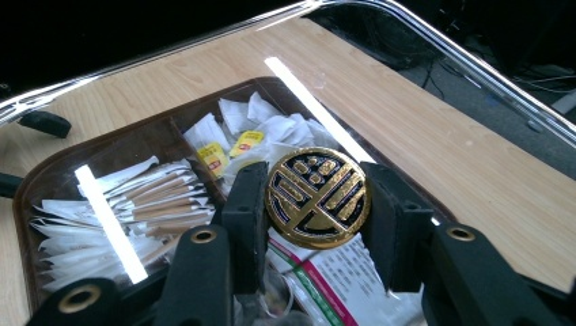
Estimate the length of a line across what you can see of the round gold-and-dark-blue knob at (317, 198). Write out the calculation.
Physical size ≈ 2.8 cm
Edges: (265, 198), (370, 198)
Apparent size = 370 - 265 = 105 px
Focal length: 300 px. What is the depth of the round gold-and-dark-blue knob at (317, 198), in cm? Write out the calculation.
Depth = focal length × physical size / apparent size = 300 × 2.8 / 105 = 8.0 cm
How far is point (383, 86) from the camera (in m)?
0.420
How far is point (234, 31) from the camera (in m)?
0.504
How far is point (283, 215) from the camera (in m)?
0.075
